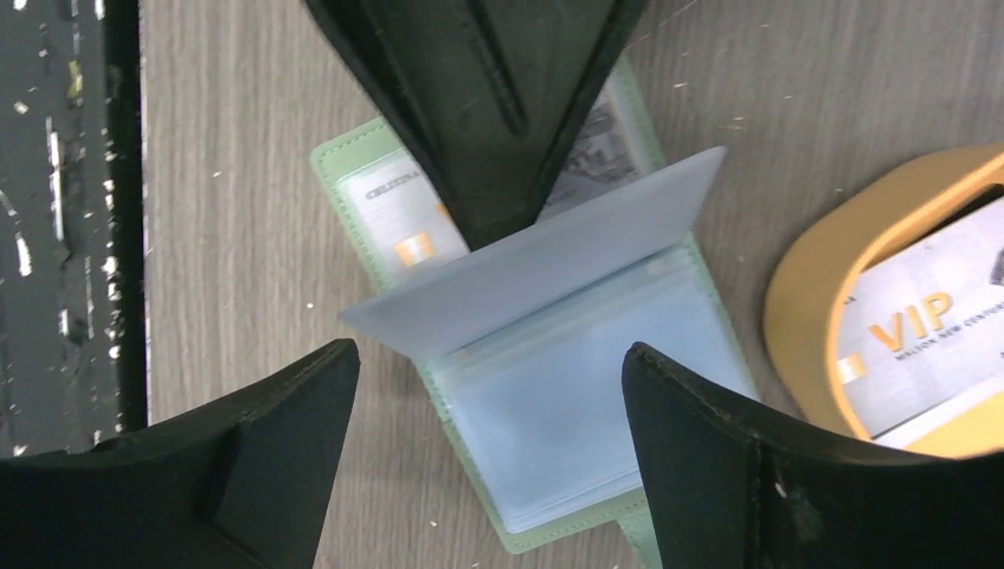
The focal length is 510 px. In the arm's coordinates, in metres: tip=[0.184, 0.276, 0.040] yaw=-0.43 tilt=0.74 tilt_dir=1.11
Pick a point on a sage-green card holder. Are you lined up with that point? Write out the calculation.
Sage-green card holder: pixel (517, 317)
Where the gripper would land if lowered straight down: (484, 338)
Error right in the picture: about 0.010 m
Error up in the picture: about 0.007 m
Picture right, in the arm's axes = (cos(yaw), sin(yaw)) = (cos(-0.43), sin(-0.43)) = (0.909, -0.417)
Picture up, in the arm's axes = (-sin(yaw), cos(yaw)) = (0.417, 0.909)
Move = error right * picture right + error up * picture up = 0.010 * (0.909, -0.417) + 0.007 * (0.417, 0.909) = (0.012, 0.002) m
Target = tip + move = (0.184, 0.276) + (0.012, 0.002) = (0.196, 0.278) m
Distance to move = sqrt(0.012^2 + 0.002^2) = 0.012 m
Lined up (within 0.02 m)? 0.012 < 0.02, so yes
